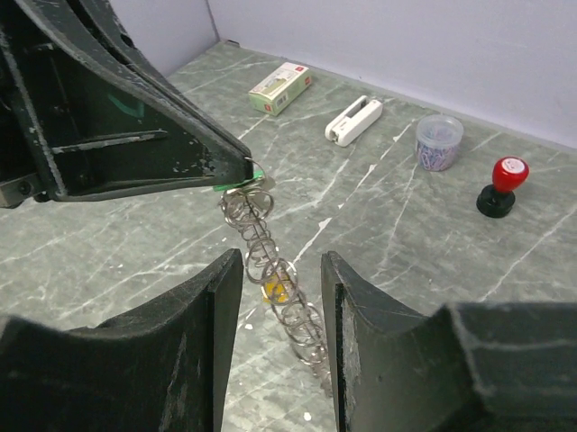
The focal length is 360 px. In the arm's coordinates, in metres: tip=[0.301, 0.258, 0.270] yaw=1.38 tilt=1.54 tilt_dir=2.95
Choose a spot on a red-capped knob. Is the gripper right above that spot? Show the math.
Red-capped knob: at (511, 170)
Spot straight below the gripper: (329, 388)
Offset right in the image ≈ 0.221 m
Offset up in the image ≈ 0.202 m
Image right, in the arm's axes = (cos(yaw), sin(yaw)) = (cos(1.38), sin(1.38)) = (0.190, 0.982)
Image up, in the arm's axes = (-sin(yaw), cos(yaw)) = (-0.982, 0.190)
Move = offset right * image right + offset up * image up = 0.221 * (0.190, 0.982) + 0.202 * (-0.982, 0.190) = (-0.156, 0.255) m
Goal = tip + move = (0.301, 0.258) + (-0.156, 0.255) = (0.145, 0.513) m
Distance to move = sqrt((-0.156)^2 + 0.255^2) = 0.299 m
Lined up (within 0.02 m)? 0.299 >= 0.02, so no
